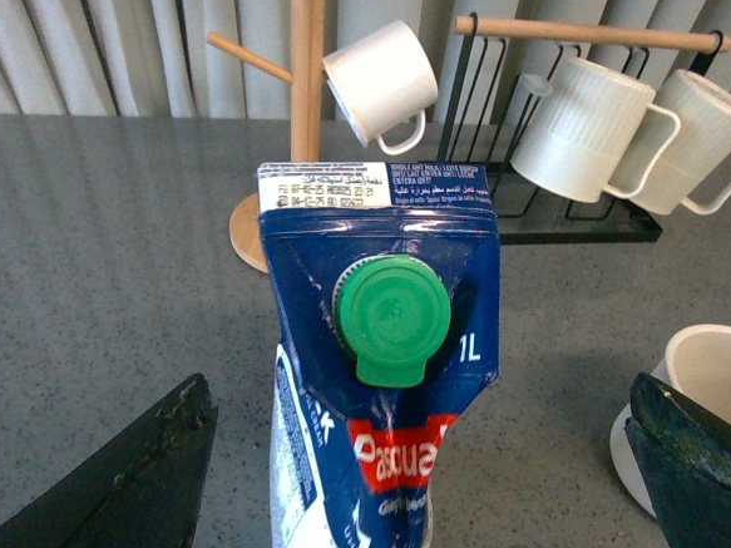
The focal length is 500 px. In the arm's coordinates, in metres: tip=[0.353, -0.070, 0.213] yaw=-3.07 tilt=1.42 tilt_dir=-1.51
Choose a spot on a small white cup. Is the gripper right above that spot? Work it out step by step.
Small white cup: pixel (581, 131)
Where the gripper would land: (384, 478)
Gap right in the image ≈ 0.166 m
Gap up in the image ≈ 0.309 m
Image right, in the arm's axes = (cos(yaw), sin(yaw)) = (cos(-3.07), sin(-3.07)) = (-0.997, -0.072)
Image up, in the arm's axes = (-sin(yaw), cos(yaw)) = (0.072, -0.997)
Move = gap right × image right + gap up × image up = 0.166 × (-0.997, -0.072) + 0.309 × (0.072, -0.997) = (-0.143, -0.320) m
Goal = tip + move = (0.353, -0.070) + (-0.143, -0.320) = (0.210, -0.390) m
Length of the move = √((-0.143)² + (-0.320)²) = 0.350 m
Lined up (within 0.02 m)? 0.350 ≥ 0.02, so no
